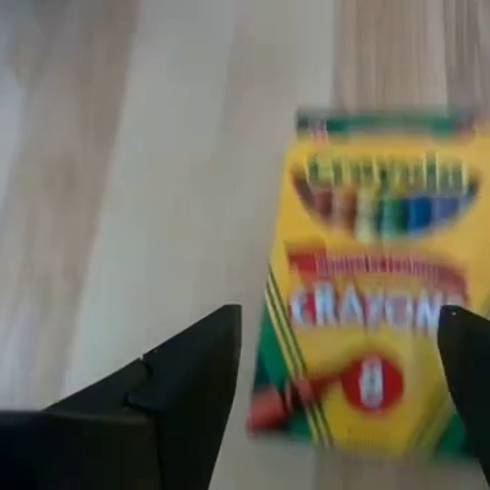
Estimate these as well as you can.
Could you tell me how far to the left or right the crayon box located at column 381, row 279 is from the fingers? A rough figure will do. 1 cm right, more or less.
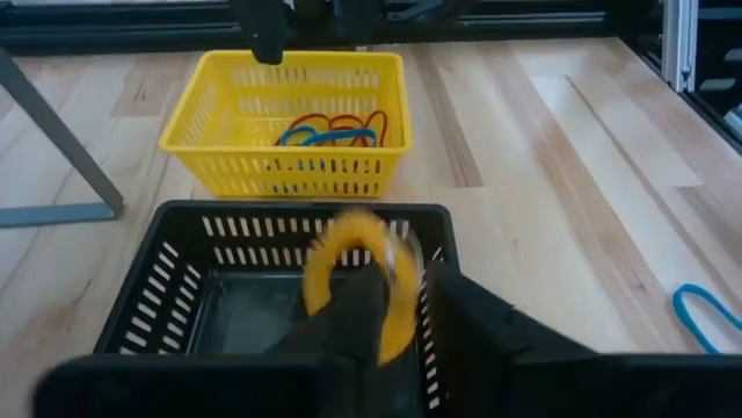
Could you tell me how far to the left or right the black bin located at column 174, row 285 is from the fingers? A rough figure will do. 12 cm left, more or less.
